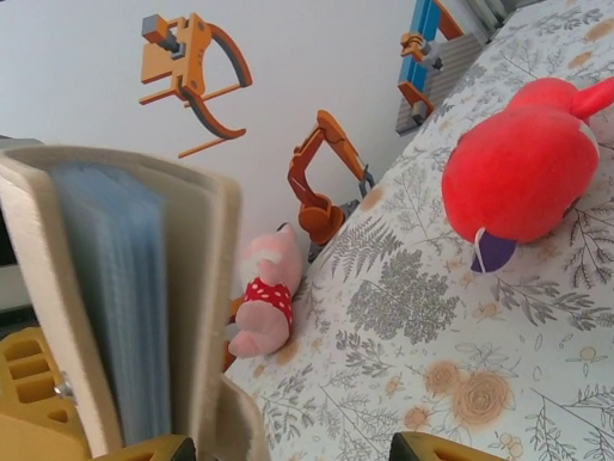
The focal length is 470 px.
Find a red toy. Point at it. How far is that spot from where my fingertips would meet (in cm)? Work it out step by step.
Where the fingertips would meet: pixel (293, 457), depth ≈ 9.4 cm
Red toy: pixel (521, 167), depth ≈ 31.9 cm
Ahead = object depth - fingertip depth = 31.9 - 9.4 = 22.5 cm
Right of the fingertips ≈ 15.7 cm
Down from the fingertips ≈ -11.5 cm
Straight-line distance = √(ahead² + right² + down²) = √(22.5² + 15.7² + (-11.5)²) = 29.7 cm
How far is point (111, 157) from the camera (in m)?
0.113
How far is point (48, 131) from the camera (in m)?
0.596
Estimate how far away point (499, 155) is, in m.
0.329
